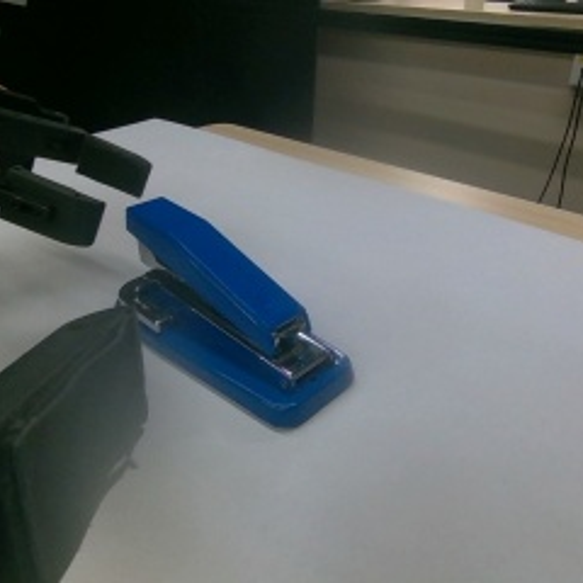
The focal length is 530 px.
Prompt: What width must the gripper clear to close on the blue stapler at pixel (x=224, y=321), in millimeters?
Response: I'd put it at 57 millimeters.

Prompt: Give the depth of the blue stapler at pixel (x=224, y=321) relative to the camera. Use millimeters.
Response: I'd say 246 millimeters.

